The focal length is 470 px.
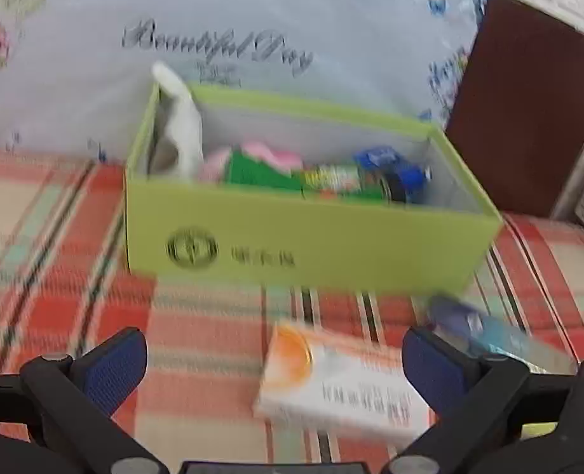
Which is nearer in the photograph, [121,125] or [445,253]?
[445,253]

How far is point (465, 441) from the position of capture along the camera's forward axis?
0.223ft

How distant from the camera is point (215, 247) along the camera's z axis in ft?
1.071

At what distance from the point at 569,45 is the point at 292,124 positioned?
32.2 centimetres

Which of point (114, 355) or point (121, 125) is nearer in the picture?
point (114, 355)

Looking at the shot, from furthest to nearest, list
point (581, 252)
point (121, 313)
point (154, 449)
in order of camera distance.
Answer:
point (581, 252)
point (121, 313)
point (154, 449)

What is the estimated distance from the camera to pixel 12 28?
348mm

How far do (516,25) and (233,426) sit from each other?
0.441m

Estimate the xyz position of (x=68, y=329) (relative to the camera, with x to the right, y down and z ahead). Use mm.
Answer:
(-148, 63, 286)

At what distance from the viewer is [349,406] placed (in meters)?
0.272

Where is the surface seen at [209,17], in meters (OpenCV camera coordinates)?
(-0.071, -0.192, 0.377)

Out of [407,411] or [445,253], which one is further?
[445,253]

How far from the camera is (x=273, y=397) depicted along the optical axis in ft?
0.868

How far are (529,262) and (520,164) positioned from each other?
0.405 feet

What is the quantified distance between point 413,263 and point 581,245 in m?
0.315

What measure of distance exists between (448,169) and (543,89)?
0.547 ft

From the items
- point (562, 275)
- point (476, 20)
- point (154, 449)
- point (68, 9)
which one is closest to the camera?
point (154, 449)

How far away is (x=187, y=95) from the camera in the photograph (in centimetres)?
39.5

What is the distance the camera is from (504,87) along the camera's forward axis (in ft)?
1.471

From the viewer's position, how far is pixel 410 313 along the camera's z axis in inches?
14.71

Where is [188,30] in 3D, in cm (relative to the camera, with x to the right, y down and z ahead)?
(-9.0, -18.2, 38.1)

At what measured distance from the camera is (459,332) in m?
0.340

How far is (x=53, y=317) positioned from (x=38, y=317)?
1.1 cm
